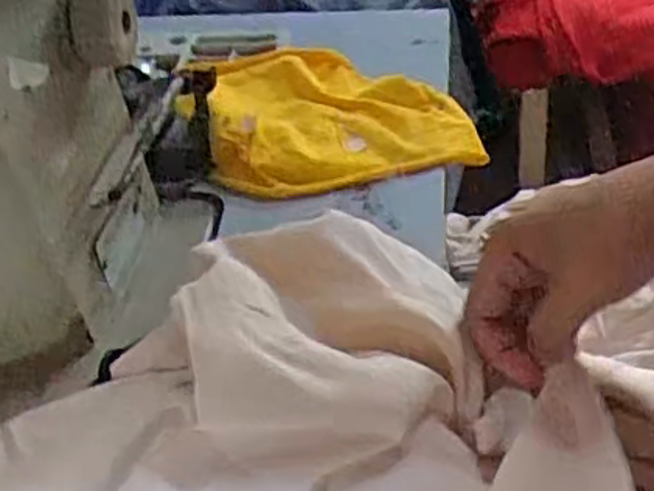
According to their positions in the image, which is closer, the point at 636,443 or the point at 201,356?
the point at 201,356

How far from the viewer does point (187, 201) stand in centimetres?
52.4

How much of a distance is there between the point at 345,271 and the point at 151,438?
104 mm

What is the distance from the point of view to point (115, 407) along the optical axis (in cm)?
35.5

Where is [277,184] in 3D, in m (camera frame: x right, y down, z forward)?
(-0.029, -0.036, 0.521)

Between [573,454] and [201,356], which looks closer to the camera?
[201,356]

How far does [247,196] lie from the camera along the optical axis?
52.4 centimetres

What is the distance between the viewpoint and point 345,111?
567 mm

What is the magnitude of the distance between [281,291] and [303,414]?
0.197 feet

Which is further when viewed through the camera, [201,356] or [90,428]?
[90,428]

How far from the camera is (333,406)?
33.5 cm

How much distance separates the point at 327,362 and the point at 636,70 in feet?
3.12

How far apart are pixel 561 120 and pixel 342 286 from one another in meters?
0.93

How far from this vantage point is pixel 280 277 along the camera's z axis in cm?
37.3

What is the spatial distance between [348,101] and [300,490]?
30.1 cm

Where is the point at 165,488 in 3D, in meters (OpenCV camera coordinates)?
(-0.061, 0.092, 0.339)

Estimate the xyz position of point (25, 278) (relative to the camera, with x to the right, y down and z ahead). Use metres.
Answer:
(-0.136, 0.015, 0.407)

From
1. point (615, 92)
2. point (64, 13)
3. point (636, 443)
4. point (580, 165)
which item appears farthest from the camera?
point (580, 165)

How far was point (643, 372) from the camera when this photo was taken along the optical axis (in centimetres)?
53.1

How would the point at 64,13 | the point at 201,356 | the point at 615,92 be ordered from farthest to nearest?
the point at 615,92, the point at 64,13, the point at 201,356

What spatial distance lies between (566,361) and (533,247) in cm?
5.0

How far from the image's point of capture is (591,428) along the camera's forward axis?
0.36 m

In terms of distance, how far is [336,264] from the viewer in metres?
0.38
